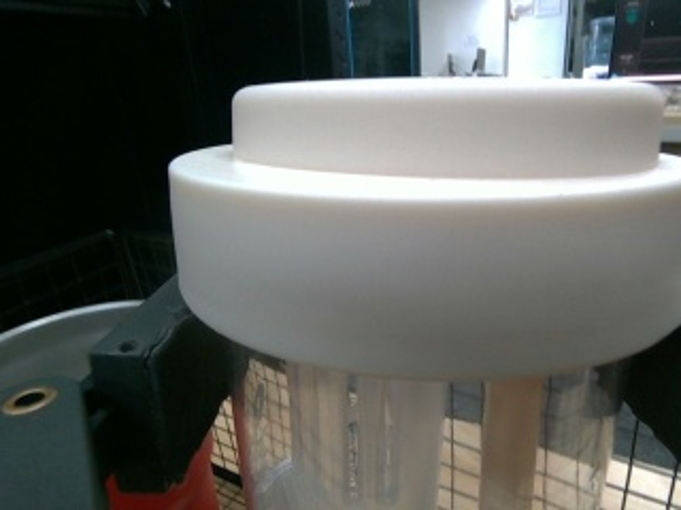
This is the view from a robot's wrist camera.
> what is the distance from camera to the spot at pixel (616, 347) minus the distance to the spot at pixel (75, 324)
About -0.17 meters.
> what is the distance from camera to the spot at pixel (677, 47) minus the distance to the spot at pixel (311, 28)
About 0.17 meters.
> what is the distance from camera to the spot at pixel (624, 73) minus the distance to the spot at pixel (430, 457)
About 1.35 meters.
